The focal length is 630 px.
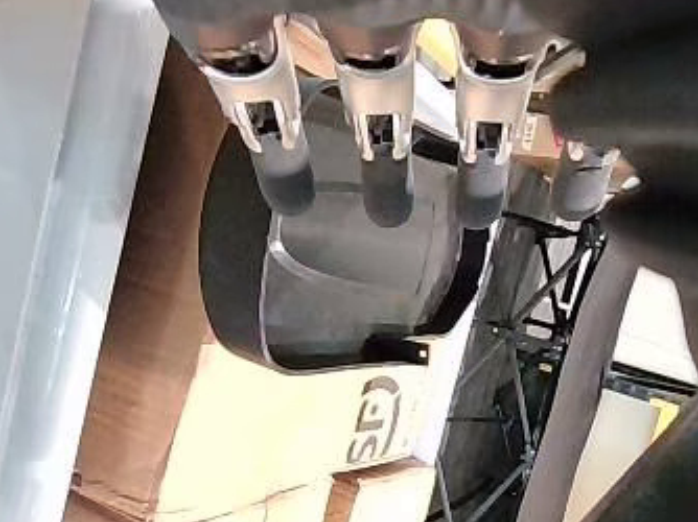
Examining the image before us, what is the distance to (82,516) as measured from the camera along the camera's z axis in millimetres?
334

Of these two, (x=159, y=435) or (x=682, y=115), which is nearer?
(x=682, y=115)

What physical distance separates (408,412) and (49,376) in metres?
0.33

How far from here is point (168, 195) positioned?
0.998 feet

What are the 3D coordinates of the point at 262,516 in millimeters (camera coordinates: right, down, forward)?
(-52, 158, 388)

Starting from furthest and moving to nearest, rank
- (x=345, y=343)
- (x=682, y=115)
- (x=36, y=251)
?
(x=345, y=343) > (x=36, y=251) > (x=682, y=115)

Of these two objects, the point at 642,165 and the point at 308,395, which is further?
the point at 308,395

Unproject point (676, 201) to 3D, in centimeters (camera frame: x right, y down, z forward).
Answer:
(3.2, -0.6, 5.9)

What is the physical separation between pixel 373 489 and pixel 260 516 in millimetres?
145

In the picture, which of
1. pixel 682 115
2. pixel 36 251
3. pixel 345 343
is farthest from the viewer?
pixel 345 343

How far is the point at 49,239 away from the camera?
0.893ft

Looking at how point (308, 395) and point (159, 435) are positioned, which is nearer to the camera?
point (159, 435)

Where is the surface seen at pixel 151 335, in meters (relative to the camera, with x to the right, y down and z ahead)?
(-0.091, 0.036, 0.312)

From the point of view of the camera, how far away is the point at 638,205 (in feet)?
0.21

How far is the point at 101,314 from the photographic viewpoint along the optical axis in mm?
279

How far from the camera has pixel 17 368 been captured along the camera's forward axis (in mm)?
280

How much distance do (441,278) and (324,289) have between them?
0.13 metres

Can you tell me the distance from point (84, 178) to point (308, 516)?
0.924 feet

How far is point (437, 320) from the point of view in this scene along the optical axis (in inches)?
18.11

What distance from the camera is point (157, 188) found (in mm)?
307

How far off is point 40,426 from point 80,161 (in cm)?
10.9

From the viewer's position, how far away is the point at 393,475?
1.750 ft

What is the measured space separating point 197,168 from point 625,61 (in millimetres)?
256
